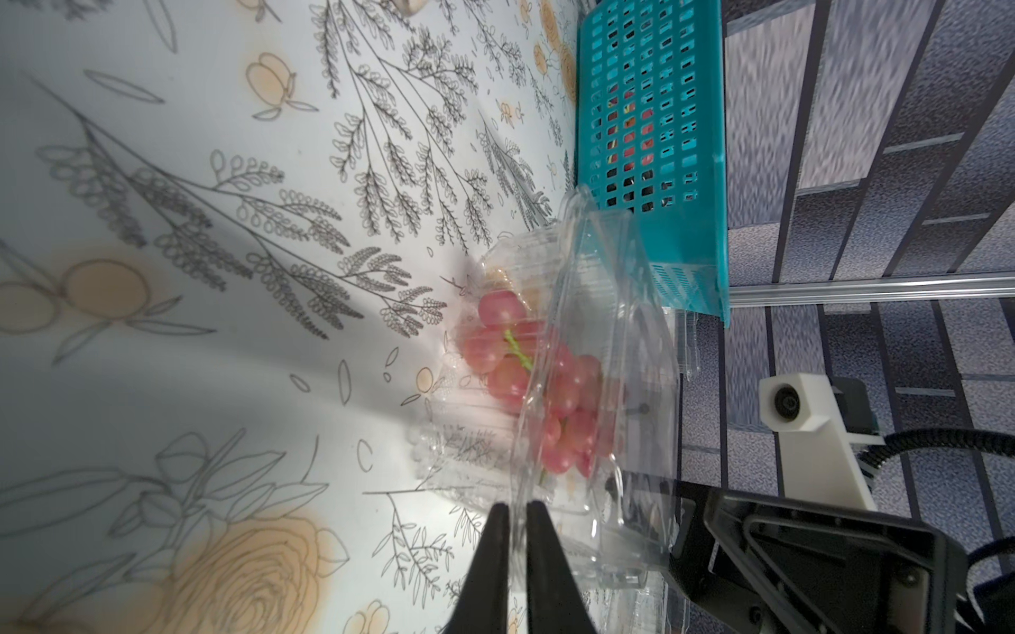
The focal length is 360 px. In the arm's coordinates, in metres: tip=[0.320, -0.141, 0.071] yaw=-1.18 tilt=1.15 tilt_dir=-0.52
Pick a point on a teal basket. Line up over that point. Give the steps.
Teal basket: pixel (650, 45)
Going straight down, the gripper lands at: (375, 483)
Offset right in the image ≈ 0.159 m
Offset up in the image ≈ 0.247 m
Image right, in the arm's axes = (cos(yaw), sin(yaw)) = (cos(-1.18), sin(-1.18)) = (0.381, -0.925)
Image up, in the arm's axes = (-sin(yaw), cos(yaw)) = (0.925, 0.381)
Move = offset right × image right + offset up × image up = 0.159 × (0.381, -0.925) + 0.247 × (0.925, 0.381) = (0.289, -0.053) m
Goal = tip + move = (0.320, -0.141) + (0.289, -0.053) = (0.609, -0.194) m
Length of the move = √(0.289² + (-0.053)²) = 0.294 m
Lined up to begin with (within 0.02 m)? 0.294 ≥ 0.02, so no
